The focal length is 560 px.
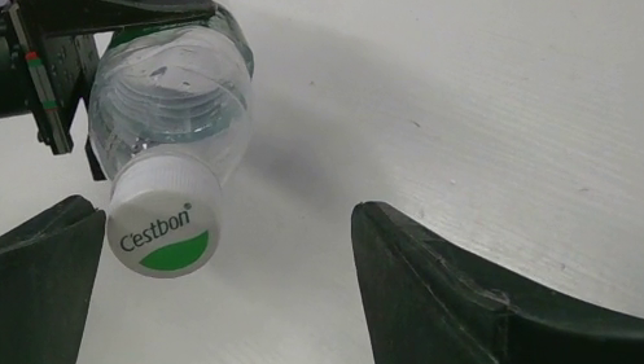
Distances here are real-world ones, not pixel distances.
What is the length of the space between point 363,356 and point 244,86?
0.202m

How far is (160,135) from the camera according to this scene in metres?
0.209

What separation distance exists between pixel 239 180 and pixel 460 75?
17.8 centimetres

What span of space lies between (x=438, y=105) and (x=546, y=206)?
0.094 metres

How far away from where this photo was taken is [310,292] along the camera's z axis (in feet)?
1.261

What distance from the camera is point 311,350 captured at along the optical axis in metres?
0.372

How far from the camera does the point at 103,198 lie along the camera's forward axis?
18.80 inches

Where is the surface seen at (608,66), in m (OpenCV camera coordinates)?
(0.171, -0.071, 0.364)

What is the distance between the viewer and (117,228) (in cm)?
14.7

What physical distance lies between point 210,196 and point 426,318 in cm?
7.6

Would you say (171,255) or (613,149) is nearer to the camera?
(171,255)

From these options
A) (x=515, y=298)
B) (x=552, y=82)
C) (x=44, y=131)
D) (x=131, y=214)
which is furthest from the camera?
(x=552, y=82)

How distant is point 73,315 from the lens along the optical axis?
117 millimetres

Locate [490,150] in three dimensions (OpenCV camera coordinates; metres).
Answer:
(0.104, -0.020, 0.373)

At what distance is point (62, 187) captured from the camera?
500 mm

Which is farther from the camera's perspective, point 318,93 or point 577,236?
point 318,93

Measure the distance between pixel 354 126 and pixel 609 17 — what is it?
17.3cm

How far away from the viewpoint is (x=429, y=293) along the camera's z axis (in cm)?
9.4

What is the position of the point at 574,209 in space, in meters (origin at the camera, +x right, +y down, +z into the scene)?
(0.142, 0.015, 0.346)

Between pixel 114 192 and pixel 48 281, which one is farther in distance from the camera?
pixel 114 192

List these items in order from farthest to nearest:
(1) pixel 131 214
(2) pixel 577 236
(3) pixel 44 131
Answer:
(2) pixel 577 236 > (3) pixel 44 131 > (1) pixel 131 214

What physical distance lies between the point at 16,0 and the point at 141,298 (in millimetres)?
268

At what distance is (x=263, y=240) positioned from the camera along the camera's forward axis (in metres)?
0.409
